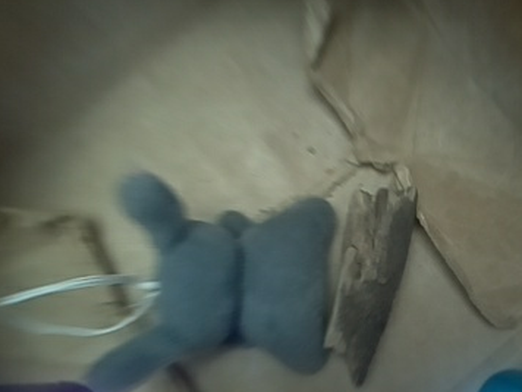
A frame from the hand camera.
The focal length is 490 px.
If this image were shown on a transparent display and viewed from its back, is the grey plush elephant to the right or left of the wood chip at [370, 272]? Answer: Right
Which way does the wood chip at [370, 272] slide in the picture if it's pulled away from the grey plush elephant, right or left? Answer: Right
